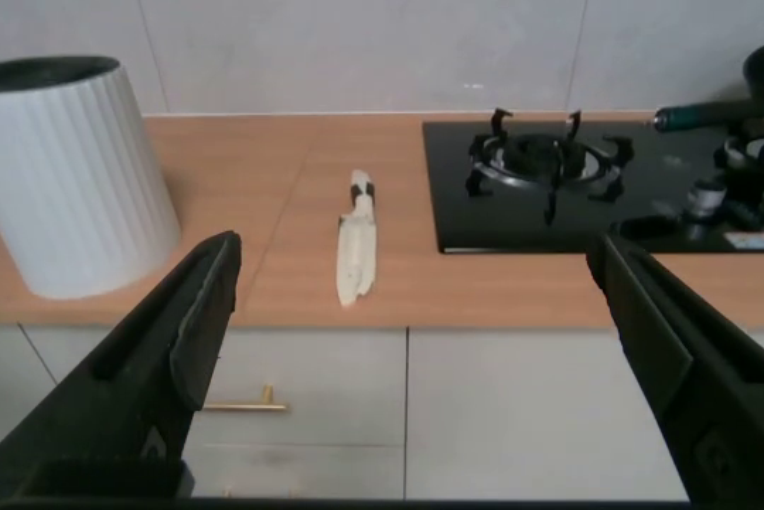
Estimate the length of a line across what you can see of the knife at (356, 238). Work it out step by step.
Real span: about 4.4 cm
Edge pixels: (339, 237), (377, 240)
Apparent span = sqrt((377 - 339)^2 + (240 - 237)^2) = 38 px
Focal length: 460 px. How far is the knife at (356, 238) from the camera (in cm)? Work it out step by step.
Depth = focal length * real span / apparent span = 460 * 4.4 / 38 = 53.3 cm
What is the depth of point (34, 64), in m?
0.436
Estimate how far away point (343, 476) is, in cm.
65.1
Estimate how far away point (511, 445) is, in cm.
60.2
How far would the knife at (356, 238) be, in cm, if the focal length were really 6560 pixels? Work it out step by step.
Depth = focal length * real span / apparent span = 6560 * 4.4 / 38 = 759.6 cm
